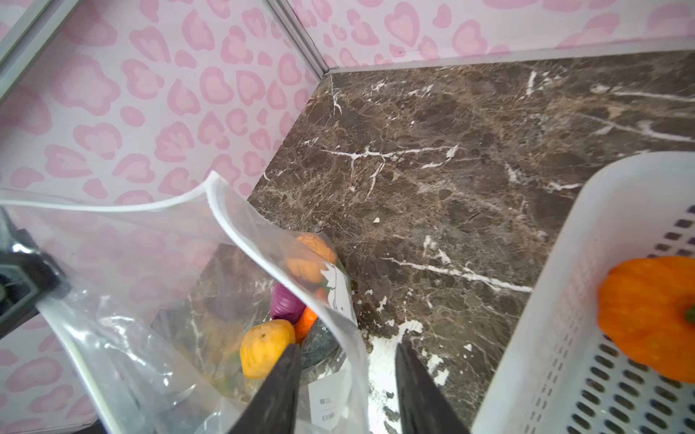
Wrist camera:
Query: What's the distance to the surface at column 345, row 124 from the camera position? Roughly is fine.
Result: The camera is 51 centimetres from the surface at column 345, row 124.
Query: What's the distance to the surface at column 364, row 196 from the camera position? Roughly is fine.
Result: The camera is 41 centimetres from the surface at column 364, row 196.
Query: What's the distance to the surface at column 391, row 135 from the camera position? Roughly is fine.
Result: The camera is 43 centimetres from the surface at column 391, row 135.
Query: What's the distance to the surface at column 59, row 98 from the camera position? Roughly is fine.
Result: The camera is 41 centimetres from the surface at column 59, row 98.
Query: What's the distance to the surface at column 519, row 68 from the camera position? Roughly is fine.
Result: The camera is 35 centimetres from the surface at column 519, row 68.
Query: What's the distance to the surface at column 559, row 276 from the camera position? Roughly is fine.
Result: The camera is 16 centimetres from the surface at column 559, row 276.
Query: What's the depth to the surface at column 287, row 190? Roughly is fine.
Result: 53 centimetres, roughly.
Query: Roughly how far is the surface at column 391, row 135 from the surface at column 559, row 276 in the actual scene? Roughly is fine.
Result: Best guess: 33 centimetres.
